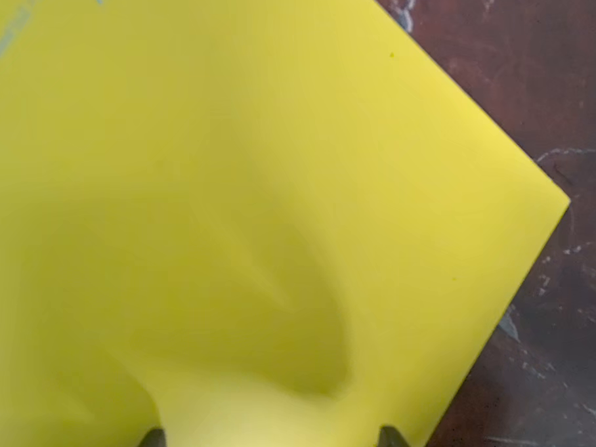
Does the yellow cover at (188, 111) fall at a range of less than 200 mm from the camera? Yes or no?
yes
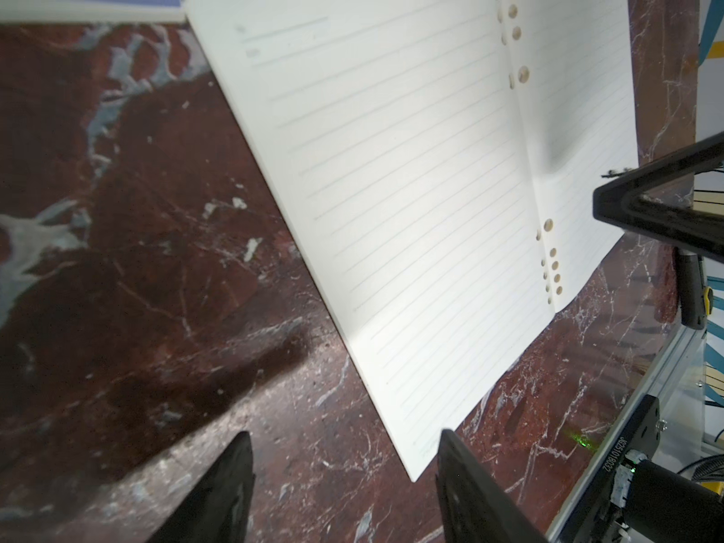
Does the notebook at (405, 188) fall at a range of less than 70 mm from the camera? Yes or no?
no
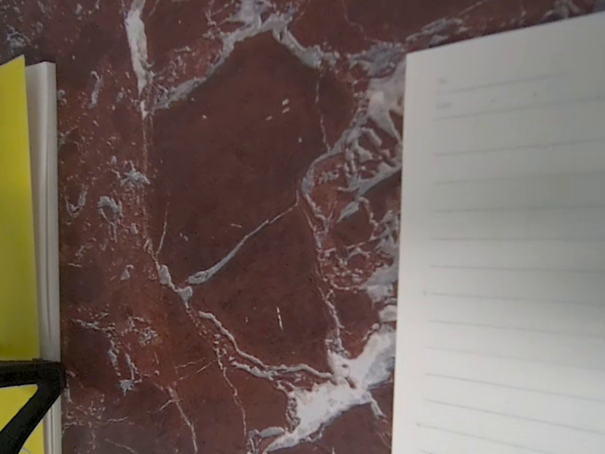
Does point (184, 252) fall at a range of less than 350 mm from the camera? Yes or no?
yes
